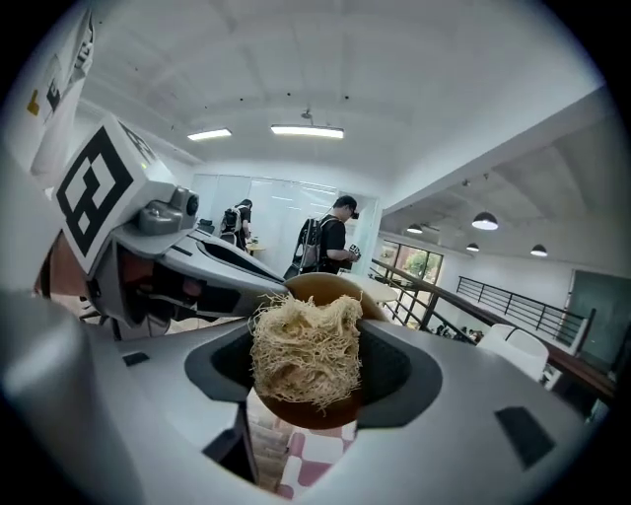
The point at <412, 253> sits 20.8 ft from the camera.
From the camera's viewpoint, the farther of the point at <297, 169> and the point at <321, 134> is the point at <297, 169>.
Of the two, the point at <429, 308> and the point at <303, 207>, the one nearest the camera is the point at <429, 308>.
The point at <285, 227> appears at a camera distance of 11.5 ft.
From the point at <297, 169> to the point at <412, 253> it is 20.8 ft.
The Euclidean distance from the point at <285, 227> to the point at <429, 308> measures 10.2 ft.
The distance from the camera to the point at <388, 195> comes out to 9.8 ft.
